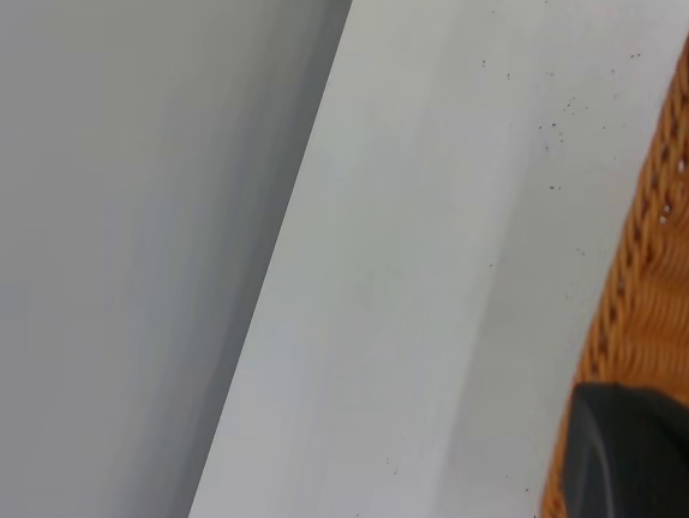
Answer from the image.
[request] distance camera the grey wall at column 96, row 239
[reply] about 0.575 meters
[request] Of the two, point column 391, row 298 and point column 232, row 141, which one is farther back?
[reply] point column 232, row 141
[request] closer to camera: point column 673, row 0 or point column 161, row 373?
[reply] point column 673, row 0
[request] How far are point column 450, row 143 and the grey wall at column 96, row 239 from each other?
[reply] about 0.289 meters
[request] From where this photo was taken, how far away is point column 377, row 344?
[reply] about 0.587 meters
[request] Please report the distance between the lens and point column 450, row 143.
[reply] about 0.592 meters
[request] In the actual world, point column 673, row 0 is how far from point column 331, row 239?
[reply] about 0.312 meters
